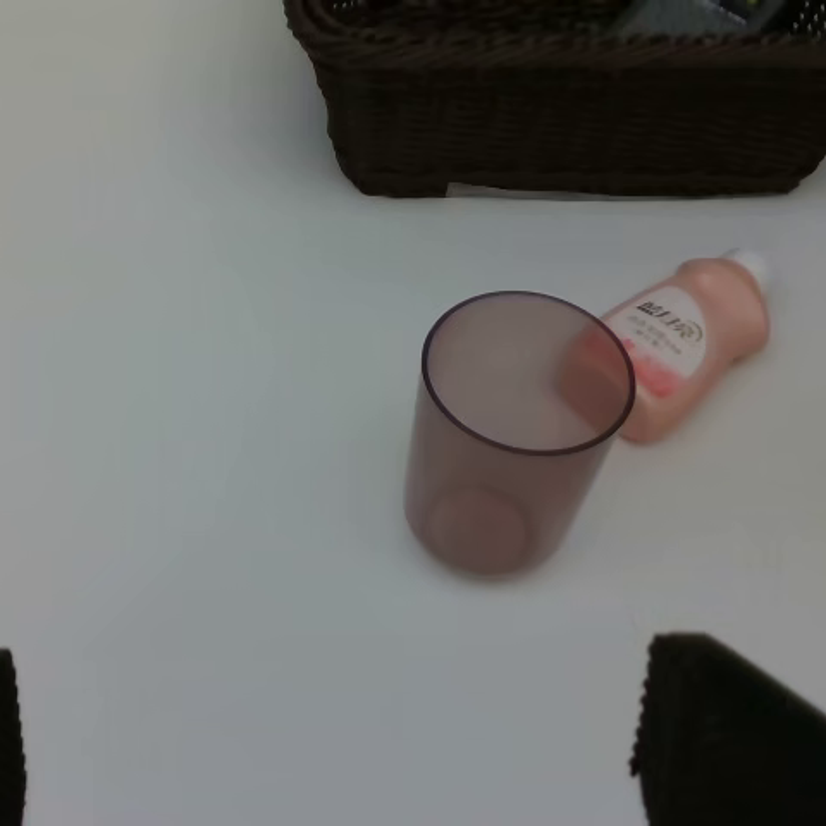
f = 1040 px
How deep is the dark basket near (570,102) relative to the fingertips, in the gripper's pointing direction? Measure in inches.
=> Around 15.1 inches forward.
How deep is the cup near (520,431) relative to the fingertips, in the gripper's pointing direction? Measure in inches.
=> Around 9.8 inches forward.
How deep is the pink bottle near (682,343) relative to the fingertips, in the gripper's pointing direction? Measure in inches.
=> Around 11.7 inches forward.
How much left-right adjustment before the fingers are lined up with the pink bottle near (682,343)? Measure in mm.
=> Roughly 151 millimeters to the right.
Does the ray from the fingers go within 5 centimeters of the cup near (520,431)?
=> No.
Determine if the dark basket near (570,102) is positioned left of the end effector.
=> No.
